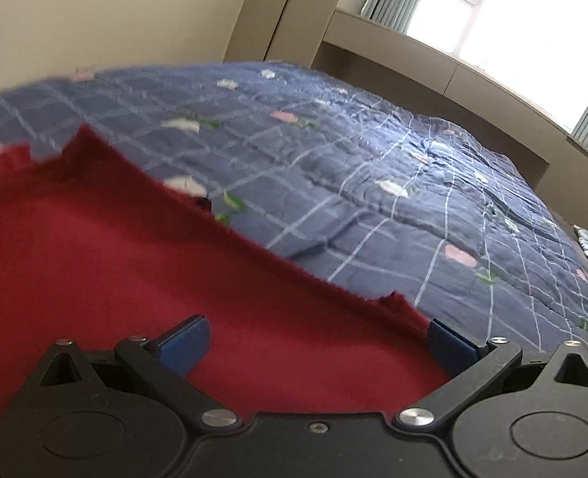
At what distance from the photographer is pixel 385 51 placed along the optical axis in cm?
147.8

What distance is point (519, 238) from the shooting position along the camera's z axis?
469 mm

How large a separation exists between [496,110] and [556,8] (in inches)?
46.05

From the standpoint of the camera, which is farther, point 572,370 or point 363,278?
point 363,278

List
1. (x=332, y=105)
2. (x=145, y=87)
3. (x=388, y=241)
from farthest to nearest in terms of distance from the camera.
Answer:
(x=332, y=105)
(x=145, y=87)
(x=388, y=241)

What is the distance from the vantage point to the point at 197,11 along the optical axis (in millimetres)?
1375

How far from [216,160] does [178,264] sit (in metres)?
0.174

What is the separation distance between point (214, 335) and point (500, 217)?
535 mm

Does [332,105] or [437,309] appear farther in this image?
[332,105]

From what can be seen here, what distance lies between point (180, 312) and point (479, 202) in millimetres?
531

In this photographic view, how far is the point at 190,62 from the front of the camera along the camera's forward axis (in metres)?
1.579

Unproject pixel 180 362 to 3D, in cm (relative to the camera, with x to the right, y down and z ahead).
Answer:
(-4.0, 4.3, 10.7)

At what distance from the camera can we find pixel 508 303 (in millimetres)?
283

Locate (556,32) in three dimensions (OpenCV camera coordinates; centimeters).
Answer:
(170.3, -138.9, 139.0)

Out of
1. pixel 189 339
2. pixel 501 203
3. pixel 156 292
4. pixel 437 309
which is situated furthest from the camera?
pixel 501 203

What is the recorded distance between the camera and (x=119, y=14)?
1.010 meters

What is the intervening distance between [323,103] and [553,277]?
0.573 m

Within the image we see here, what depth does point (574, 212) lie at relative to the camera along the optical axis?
1.359 metres

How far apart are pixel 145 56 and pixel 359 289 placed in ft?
5.088

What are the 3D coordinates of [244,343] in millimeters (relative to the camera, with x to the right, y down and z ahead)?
(-25, 52, 162)

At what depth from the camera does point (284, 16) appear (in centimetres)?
156.6

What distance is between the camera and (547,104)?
5.303 feet

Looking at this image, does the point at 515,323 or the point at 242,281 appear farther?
the point at 515,323
